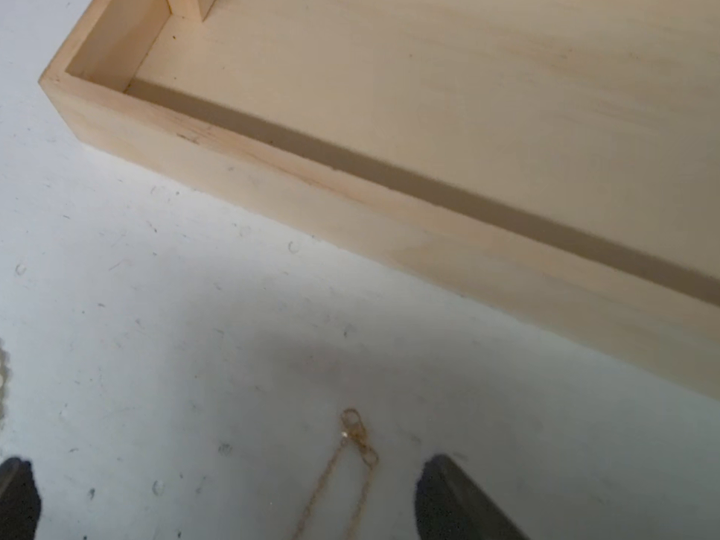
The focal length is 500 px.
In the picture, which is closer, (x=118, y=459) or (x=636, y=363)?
(x=118, y=459)

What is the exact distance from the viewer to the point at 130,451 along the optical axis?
0.148 m

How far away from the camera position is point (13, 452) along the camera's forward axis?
14.2 centimetres

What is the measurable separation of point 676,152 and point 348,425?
14.0 cm

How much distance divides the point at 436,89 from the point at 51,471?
0.179 metres

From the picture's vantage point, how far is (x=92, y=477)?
14.4cm

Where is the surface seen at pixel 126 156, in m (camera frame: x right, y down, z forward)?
(-0.086, -0.039, 0.168)

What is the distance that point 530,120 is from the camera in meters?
0.196

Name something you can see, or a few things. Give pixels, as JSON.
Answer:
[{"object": "gold necklace", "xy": [359, 440]}]

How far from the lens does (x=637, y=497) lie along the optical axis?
0.547ft

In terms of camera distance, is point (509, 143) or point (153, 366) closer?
point (153, 366)

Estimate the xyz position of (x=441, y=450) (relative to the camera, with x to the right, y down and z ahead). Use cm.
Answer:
(2.0, 4.7, 16.2)

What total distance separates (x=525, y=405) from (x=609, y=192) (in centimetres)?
7.3

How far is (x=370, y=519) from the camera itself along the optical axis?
0.505 feet

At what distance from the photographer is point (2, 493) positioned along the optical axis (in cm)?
7.6

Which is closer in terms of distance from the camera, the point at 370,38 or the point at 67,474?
the point at 67,474

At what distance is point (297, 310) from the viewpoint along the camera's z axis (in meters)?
0.167
